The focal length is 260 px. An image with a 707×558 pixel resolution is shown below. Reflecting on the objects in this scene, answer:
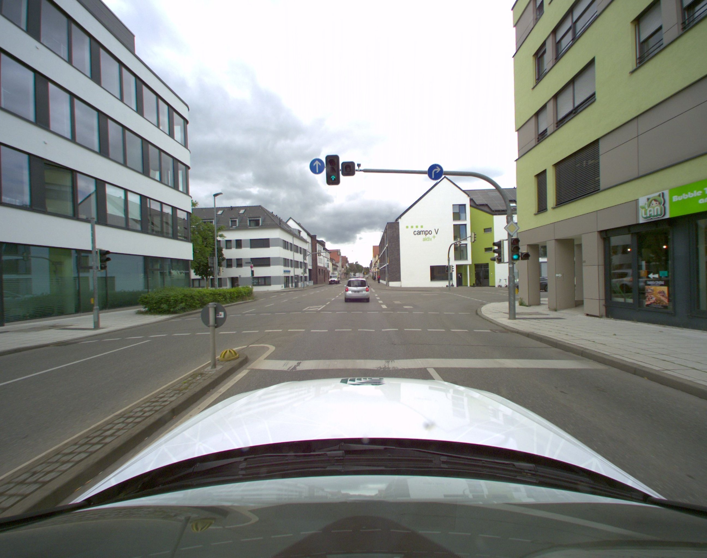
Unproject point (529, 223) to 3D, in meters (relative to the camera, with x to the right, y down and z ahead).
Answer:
(8.82, -2.75, 13.68)

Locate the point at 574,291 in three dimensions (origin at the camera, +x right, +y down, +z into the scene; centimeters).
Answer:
(967, 62, 1181)

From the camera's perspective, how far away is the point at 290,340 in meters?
6.78

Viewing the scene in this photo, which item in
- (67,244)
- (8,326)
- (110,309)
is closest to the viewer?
(8,326)

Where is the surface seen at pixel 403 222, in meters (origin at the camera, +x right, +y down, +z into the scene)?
(6.67, -8.07, 39.13)

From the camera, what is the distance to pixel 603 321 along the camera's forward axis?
873 cm

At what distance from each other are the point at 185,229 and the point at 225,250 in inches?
743

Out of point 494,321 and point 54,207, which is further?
point 54,207

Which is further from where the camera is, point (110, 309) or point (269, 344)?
point (110, 309)

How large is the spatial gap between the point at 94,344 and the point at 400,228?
35402 millimetres

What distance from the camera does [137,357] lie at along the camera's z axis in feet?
19.0

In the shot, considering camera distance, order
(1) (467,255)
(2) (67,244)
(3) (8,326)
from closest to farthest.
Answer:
(3) (8,326)
(2) (67,244)
(1) (467,255)

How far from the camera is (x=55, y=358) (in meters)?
6.52

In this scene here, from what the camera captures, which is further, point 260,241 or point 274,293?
point 260,241

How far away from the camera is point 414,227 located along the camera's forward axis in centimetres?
3907

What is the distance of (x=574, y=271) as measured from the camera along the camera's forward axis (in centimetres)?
1181

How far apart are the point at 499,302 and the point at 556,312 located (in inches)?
181

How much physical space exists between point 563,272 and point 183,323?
1704 cm

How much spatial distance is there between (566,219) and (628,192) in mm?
2636

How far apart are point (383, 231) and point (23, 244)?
34.3m

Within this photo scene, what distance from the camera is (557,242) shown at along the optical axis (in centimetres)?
1180

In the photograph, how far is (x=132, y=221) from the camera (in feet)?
55.0

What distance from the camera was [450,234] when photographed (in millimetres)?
38880
